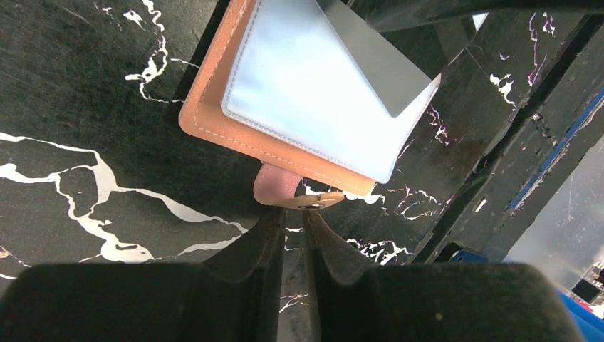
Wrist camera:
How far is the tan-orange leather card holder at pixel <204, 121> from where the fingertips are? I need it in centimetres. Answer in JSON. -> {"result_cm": 6.2}
